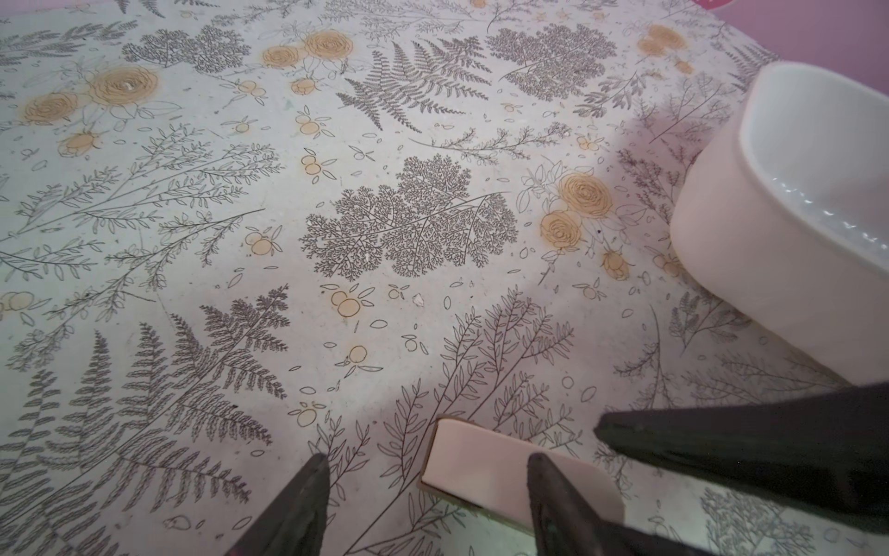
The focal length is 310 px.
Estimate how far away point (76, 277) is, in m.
0.154
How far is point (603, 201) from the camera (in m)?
0.221
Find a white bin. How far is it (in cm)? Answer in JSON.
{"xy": [779, 228], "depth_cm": 14.5}
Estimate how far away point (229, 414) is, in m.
0.136
